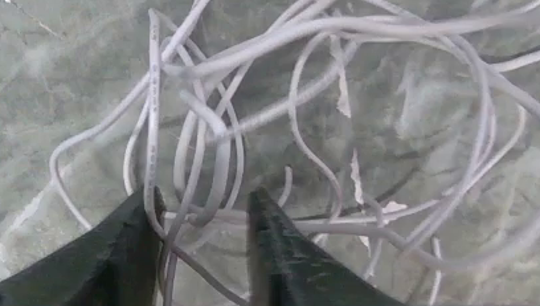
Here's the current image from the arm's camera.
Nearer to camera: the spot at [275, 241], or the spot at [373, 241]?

The closer one is the spot at [275, 241].

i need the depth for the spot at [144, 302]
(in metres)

The spot at [144, 302] sits about 0.114 m away.

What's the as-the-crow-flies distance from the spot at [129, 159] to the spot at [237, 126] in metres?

About 0.032 m, straight-line.

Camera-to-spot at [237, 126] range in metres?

Approximately 0.162 m.

